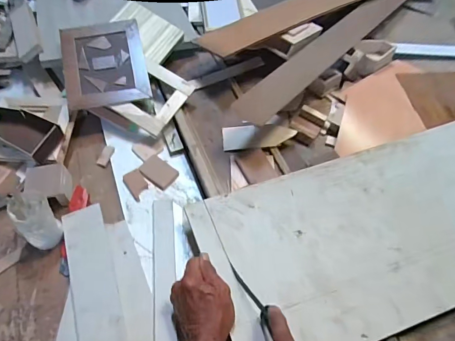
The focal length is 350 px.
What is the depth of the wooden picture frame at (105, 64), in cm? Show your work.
Endpoints: (62, 71), (145, 59)
Real span ≈ 16.9 cm
Apparent span = sqrt((145 - 62)^2 + (71 - 59)^2) = 84 px
Depth = focal length * real span / apparent span = 350 * 16.9 / 84 = 70.4 cm
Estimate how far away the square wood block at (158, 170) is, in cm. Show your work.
Endpoints: (144, 161), (172, 183)
Real span ≈ 6.5 cm
Apparent span = sqrt((172 - 144)^2 + (183 - 161)^2) = 36 px
Depth = focal length * real span / apparent span = 350 * 6.5 / 36 = 63.2 cm
